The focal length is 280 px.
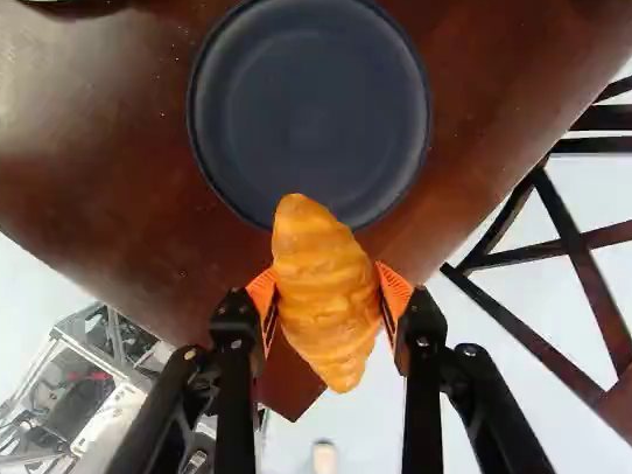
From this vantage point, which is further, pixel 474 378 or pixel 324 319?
pixel 324 319

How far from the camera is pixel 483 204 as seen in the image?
0.327m

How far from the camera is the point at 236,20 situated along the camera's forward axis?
0.905ft

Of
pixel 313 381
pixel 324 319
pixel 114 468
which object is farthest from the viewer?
pixel 313 381

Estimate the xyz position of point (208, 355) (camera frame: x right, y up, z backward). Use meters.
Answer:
(-0.049, -0.054, -0.129)

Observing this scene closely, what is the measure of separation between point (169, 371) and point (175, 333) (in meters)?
0.289

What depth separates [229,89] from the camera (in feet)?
0.977

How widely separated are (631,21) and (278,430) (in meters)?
1.628

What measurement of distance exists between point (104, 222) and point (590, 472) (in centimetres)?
241.4

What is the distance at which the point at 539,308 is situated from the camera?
1.153m

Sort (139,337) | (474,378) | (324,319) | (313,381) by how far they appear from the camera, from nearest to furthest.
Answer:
(474,378)
(324,319)
(313,381)
(139,337)

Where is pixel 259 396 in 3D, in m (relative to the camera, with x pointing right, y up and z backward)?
(-0.078, -0.220, -0.389)

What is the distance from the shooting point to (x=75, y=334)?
0.611m

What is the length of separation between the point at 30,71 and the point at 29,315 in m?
1.284

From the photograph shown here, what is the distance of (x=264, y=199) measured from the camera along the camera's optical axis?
0.325 metres

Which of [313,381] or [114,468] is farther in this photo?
[313,381]

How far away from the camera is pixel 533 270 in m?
1.115

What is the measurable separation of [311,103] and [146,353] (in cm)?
80.8

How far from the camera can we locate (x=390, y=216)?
0.333m

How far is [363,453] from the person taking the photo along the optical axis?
132.3 centimetres

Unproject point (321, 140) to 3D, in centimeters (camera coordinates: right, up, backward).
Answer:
(0.6, 10.8, -30.9)

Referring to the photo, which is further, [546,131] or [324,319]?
[546,131]

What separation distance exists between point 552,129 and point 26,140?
602mm
